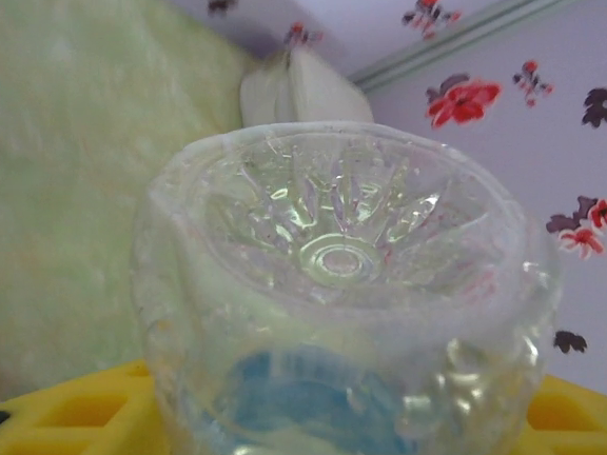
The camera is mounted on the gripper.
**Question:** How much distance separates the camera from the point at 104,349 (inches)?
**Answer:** 11.7

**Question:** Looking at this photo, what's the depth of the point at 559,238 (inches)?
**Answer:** 23.2

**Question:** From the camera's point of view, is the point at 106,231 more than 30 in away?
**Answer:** No.

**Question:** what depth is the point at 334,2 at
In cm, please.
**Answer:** 54.2

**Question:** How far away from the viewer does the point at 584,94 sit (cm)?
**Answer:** 57.6

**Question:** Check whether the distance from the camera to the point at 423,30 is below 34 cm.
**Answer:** No.

